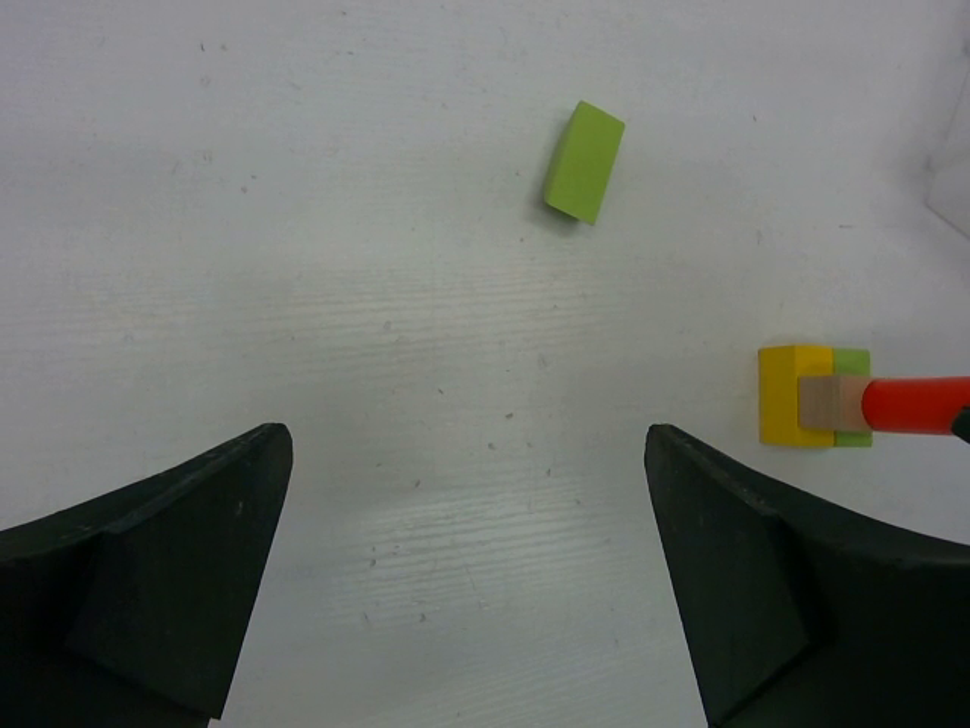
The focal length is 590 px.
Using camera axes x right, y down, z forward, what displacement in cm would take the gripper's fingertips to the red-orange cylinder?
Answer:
[18.1, -0.9, 10.2]
